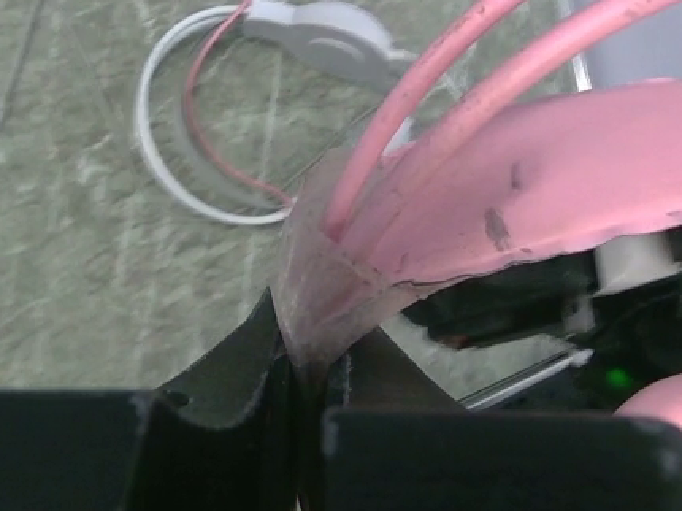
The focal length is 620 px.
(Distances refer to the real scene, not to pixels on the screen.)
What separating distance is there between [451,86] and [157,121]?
1.037ft

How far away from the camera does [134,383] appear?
492 millimetres

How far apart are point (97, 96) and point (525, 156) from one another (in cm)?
45.3

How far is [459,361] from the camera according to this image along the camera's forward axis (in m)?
0.650

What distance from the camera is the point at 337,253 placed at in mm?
96

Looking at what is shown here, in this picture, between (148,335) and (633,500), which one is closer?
(633,500)

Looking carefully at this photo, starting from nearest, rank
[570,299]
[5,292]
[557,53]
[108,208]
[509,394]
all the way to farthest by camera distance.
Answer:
[557,53], [570,299], [5,292], [108,208], [509,394]

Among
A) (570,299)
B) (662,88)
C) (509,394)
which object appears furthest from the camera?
(509,394)

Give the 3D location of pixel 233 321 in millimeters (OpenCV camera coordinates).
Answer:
(-90, 55, 532)

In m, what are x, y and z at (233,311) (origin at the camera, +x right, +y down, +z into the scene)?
(-0.090, 0.047, 0.533)

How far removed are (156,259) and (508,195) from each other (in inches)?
17.32

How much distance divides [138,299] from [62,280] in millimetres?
58

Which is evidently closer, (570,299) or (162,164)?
(570,299)

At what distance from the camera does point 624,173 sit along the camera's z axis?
0.316ft

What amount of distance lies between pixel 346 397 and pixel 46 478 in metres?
0.050

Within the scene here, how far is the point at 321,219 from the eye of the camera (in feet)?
0.328

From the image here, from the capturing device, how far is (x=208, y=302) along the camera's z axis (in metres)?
0.522

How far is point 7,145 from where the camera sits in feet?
1.478

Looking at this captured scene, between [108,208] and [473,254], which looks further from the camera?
[108,208]

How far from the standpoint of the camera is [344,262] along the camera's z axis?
3.75 inches

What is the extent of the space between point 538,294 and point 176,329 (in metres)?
0.313

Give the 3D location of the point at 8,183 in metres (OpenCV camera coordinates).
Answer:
(-0.242, -0.053, 0.451)

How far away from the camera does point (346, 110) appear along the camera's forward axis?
59.2 centimetres
